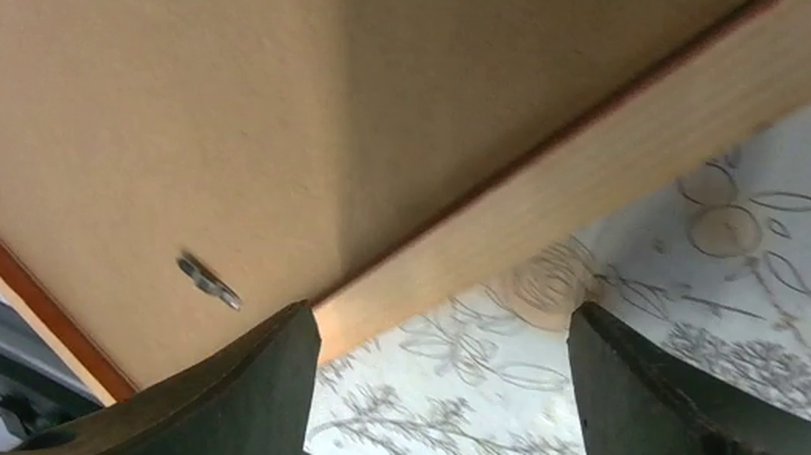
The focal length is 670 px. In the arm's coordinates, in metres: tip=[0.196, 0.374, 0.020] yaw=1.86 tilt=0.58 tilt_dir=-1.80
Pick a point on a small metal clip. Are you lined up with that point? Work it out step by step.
Small metal clip: at (209, 283)
Spot straight below the gripper: (442, 318)
Offset right in the image ≈ -0.087 m
Offset up in the image ≈ -0.028 m, ignoring height (the point only appears above the landing spot because of the viewpoint)
Image right, in the arm's axes = (cos(yaw), sin(yaw)) = (cos(1.86), sin(1.86)) = (-0.285, 0.958)
Image up, in the arm's axes = (-sin(yaw), cos(yaw)) = (-0.958, -0.285)
Move = offset right * image right + offset up * image up = -0.087 * (-0.285, 0.958) + (-0.028) * (-0.958, -0.285) = (0.052, -0.075) m
Target = tip + move = (0.196, 0.374) + (0.052, -0.075) = (0.248, 0.299) m
Length of the move = sqrt(0.052^2 + (-0.075)^2) = 0.091 m
Lined up (within 0.02 m)? 0.091 >= 0.02, so no
